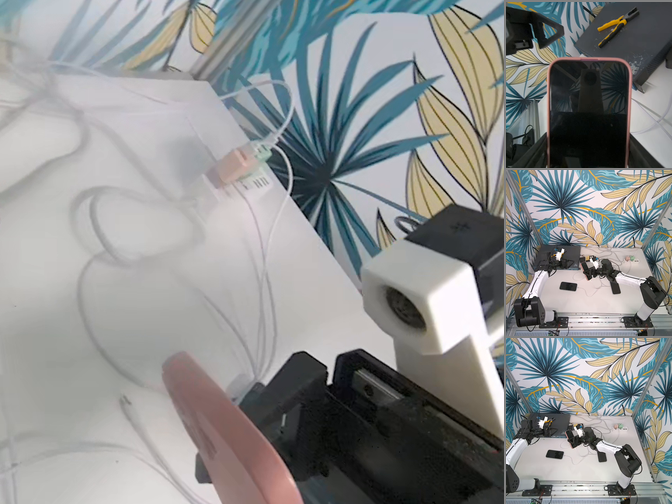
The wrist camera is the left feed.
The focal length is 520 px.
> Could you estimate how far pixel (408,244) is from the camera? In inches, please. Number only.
9.0
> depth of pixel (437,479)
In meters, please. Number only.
0.241
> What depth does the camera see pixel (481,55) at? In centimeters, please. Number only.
80.1
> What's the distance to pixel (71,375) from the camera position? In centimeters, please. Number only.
39.3
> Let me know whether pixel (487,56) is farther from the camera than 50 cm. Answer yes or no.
Yes.
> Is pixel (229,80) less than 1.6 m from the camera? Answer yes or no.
Yes.
